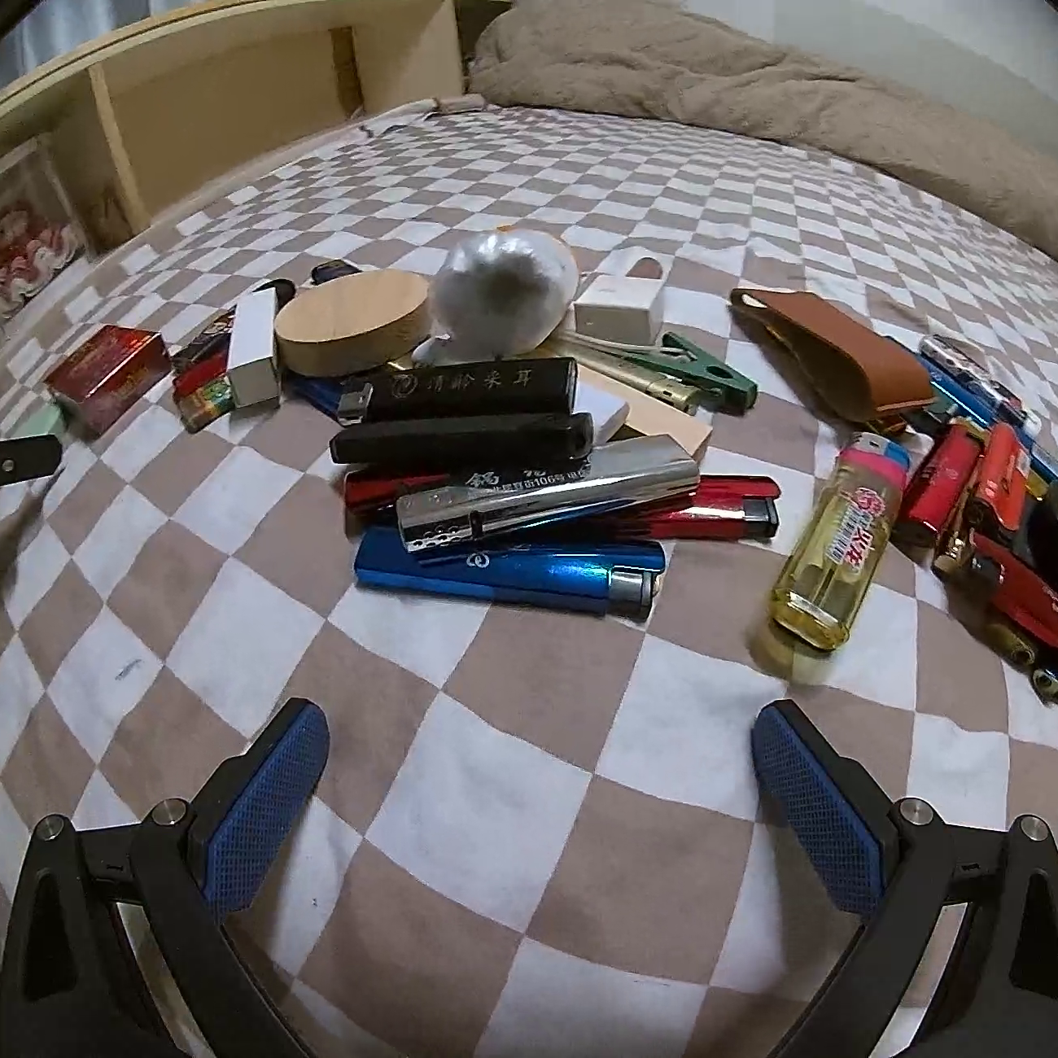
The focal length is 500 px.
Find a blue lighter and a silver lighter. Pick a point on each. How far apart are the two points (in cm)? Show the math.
Blue lighter: at (601, 578), depth ≈ 12.1 cm
Silver lighter: at (631, 472), depth ≈ 12.7 cm
Offset across the image ≈ 2.8 cm
Depth offset = 12.7 - 12.1 = 0.6 cm
Total distance = sqrt(offset across the image^2 + depth offset^2) = sqrt(2.8^2 + 0.6^2) = 2.9 cm
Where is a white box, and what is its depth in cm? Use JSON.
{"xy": [252, 365], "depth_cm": 15.1}
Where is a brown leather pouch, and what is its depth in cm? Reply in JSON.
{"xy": [867, 376], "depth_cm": 13.7}
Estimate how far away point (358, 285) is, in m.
0.183
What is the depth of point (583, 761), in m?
0.101
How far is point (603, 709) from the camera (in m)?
0.109
